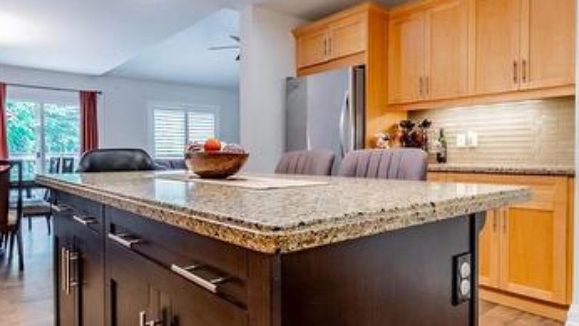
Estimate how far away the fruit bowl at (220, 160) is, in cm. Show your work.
Opposite edges: (185, 160), (247, 161)
True size ≈ 21.6 cm
Apparent size = sqrt((247 - 185)^2 + (161 - 160)^2) = 62 px
Focal length ≈ 410 px
Distance = focal length * true size / apparent size = 410 * 21.6 / 62 = 142.8 cm
